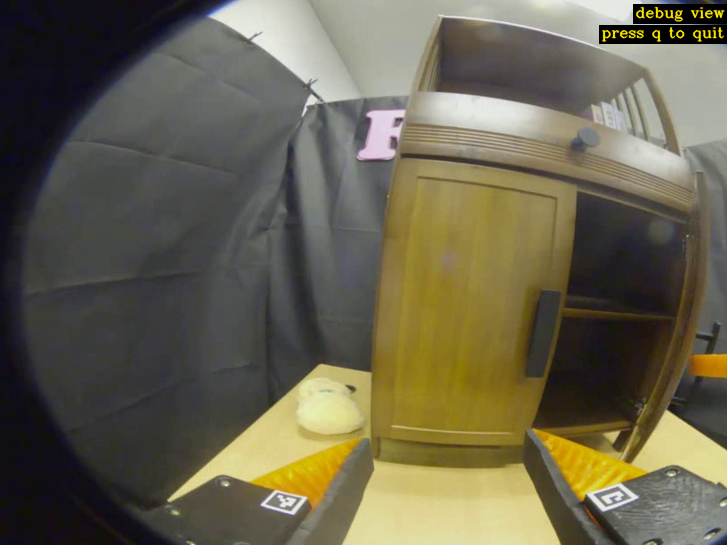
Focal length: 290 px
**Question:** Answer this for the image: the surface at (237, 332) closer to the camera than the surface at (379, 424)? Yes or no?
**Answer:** No

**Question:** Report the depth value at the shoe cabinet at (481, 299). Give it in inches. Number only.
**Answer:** 10.6

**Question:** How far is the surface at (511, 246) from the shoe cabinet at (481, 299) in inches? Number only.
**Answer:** 2.8

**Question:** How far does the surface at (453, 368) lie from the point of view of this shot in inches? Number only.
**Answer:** 11.2

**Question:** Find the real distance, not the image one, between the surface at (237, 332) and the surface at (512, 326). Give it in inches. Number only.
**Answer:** 32.3

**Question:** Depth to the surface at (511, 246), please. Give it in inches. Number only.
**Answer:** 10.2

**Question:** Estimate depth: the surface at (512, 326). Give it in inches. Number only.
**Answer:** 10.4

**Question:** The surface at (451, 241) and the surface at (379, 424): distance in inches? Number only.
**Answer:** 10.3

